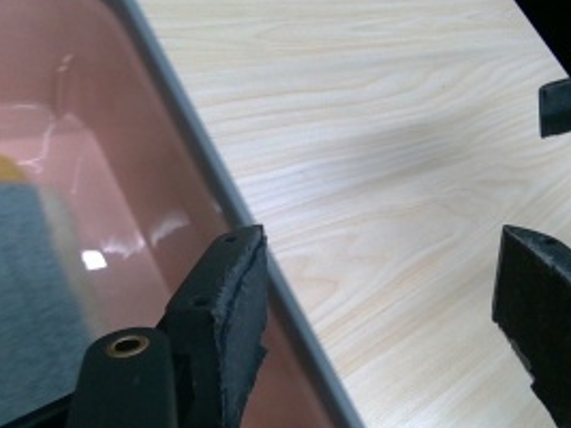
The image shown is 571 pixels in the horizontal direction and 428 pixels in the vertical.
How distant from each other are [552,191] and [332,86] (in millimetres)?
234

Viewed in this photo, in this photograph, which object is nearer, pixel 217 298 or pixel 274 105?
pixel 217 298

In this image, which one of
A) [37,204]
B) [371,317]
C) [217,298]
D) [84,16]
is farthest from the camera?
[371,317]

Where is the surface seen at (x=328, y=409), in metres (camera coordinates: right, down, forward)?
(0.014, 0.066, 0.152)

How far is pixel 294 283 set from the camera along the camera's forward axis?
0.263 metres

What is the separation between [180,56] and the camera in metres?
0.307

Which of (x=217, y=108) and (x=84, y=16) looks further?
(x=217, y=108)

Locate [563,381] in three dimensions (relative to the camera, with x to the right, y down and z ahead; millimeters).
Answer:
(45, 27, 70)

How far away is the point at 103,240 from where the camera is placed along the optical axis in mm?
232

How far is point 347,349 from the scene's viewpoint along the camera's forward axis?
257 millimetres

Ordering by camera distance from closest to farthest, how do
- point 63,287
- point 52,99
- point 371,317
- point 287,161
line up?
point 63,287
point 52,99
point 371,317
point 287,161

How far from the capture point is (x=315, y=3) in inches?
15.37

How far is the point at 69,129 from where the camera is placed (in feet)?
0.823

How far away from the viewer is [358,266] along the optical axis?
0.285 m

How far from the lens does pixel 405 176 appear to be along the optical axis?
0.339m

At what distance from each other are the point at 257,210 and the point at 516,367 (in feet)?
0.671

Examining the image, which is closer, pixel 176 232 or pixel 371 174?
pixel 176 232

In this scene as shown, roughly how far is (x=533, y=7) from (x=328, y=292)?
57.7 centimetres

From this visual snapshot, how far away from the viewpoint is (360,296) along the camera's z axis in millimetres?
276

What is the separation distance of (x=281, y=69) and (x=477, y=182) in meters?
0.182

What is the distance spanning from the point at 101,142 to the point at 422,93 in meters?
0.266

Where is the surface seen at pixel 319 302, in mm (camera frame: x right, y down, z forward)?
(20, 51, 264)

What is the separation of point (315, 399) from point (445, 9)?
452 mm
